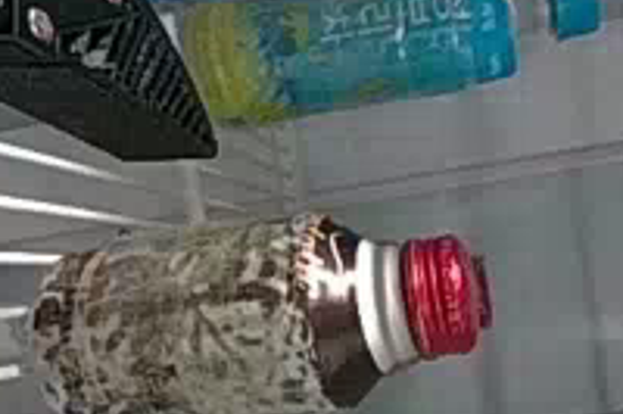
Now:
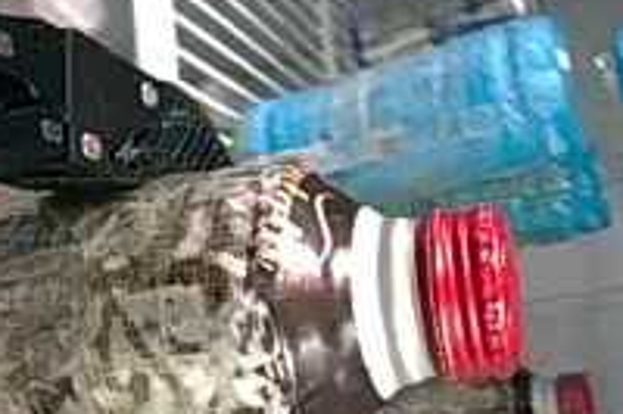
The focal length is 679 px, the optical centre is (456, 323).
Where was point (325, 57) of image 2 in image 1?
out of view
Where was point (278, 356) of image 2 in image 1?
moved
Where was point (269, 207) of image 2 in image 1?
moved
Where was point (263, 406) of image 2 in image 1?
moved
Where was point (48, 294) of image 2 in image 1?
moved
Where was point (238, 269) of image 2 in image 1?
moved
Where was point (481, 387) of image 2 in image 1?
hidden
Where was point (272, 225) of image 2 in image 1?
moved
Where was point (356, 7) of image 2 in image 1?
out of view
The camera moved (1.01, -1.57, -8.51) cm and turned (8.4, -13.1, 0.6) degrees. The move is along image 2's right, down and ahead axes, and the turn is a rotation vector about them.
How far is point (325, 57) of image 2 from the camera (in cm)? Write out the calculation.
In image 1: out of view, so can't triangulate
Depth: about 45.4 cm
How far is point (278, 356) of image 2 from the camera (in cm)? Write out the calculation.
In image 1: it moved, so can't triangulate
Depth: about 12.6 cm
